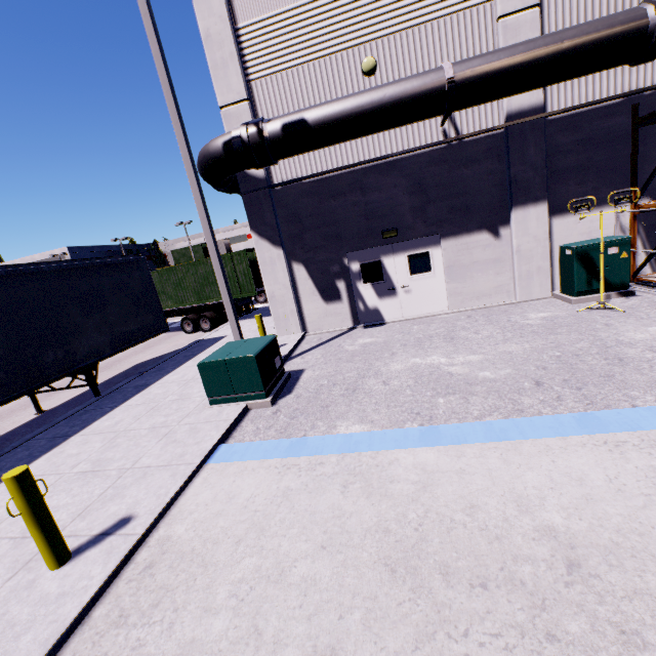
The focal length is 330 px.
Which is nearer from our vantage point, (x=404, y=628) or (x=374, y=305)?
(x=404, y=628)

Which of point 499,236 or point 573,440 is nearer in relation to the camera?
point 573,440

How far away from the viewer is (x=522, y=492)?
11.2ft

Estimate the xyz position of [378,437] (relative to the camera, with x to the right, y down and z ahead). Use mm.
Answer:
(753, 1620, 4867)

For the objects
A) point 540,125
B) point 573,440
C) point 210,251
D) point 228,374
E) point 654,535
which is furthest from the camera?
point 540,125

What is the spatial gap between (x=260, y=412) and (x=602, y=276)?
8645 millimetres

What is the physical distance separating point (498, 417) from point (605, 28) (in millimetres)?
8940

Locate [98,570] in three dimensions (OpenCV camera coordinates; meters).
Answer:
(-2.40, 2.54, 3.44)

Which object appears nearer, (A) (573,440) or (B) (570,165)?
(A) (573,440)

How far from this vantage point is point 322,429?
5.46m

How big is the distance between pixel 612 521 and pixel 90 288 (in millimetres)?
11606

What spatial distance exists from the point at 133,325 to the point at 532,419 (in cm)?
1104

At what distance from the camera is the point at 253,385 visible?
670 centimetres

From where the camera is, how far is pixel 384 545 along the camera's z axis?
315cm

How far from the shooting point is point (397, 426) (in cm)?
511

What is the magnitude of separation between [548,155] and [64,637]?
1307cm

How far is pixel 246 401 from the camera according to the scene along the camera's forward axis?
22.4ft

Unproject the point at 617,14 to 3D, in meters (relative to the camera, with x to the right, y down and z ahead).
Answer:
(6.35, -6.87, 7.20)

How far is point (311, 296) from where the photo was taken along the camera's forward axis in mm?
11461

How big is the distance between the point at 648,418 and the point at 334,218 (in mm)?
8876

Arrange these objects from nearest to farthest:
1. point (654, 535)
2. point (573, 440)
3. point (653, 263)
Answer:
point (654, 535) < point (573, 440) < point (653, 263)

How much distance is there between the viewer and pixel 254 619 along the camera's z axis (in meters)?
2.74

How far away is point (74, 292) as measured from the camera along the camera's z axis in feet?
28.9
